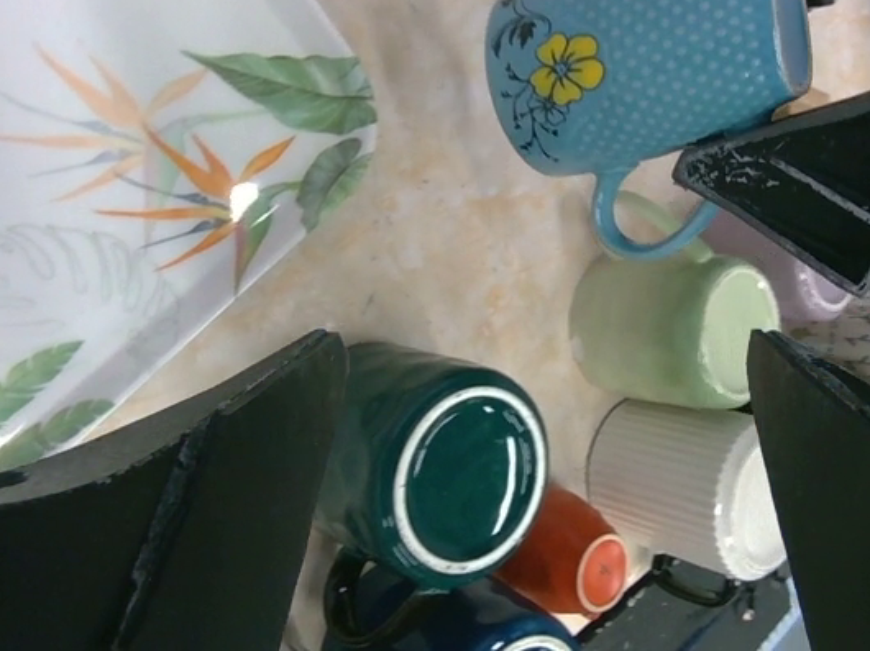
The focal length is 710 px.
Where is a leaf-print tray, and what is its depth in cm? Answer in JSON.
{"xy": [109, 127], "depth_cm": 25.6}
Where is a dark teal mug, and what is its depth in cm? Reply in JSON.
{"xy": [432, 487], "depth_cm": 25.5}
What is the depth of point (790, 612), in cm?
55.9
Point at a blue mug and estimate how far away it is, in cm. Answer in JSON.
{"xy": [645, 45], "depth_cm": 23.6}
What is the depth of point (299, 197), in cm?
30.3
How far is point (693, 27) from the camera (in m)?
0.230
